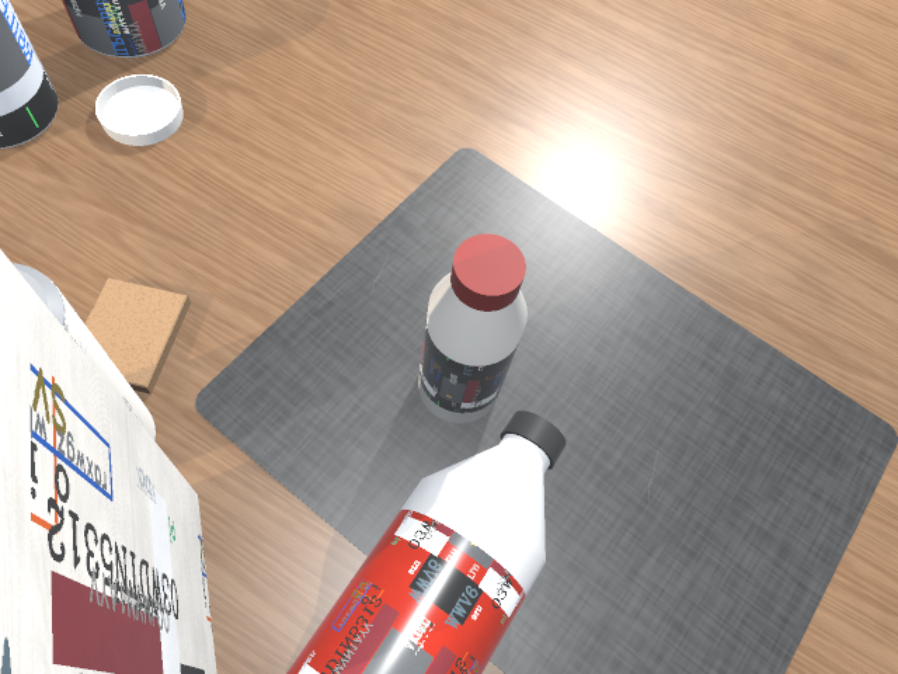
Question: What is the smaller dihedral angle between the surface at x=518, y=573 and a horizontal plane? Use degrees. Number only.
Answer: 48

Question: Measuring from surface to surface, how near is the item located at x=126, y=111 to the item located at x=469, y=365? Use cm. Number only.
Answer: 22.7

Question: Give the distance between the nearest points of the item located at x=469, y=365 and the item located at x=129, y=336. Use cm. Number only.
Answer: 13.6

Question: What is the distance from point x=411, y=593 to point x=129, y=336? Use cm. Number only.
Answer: 21.4

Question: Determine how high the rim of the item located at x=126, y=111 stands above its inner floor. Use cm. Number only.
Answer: 0.8

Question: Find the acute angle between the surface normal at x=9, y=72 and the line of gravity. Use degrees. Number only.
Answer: 90

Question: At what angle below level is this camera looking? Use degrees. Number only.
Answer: 62

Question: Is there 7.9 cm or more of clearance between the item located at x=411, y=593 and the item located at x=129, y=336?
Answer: yes

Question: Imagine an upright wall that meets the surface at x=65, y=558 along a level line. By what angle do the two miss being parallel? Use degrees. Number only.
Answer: 0

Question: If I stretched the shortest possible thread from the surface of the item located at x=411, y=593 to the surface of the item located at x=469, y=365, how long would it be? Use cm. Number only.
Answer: 1.5

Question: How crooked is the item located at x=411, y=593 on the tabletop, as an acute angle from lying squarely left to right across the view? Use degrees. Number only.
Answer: 57

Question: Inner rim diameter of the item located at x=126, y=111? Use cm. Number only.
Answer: 4.9

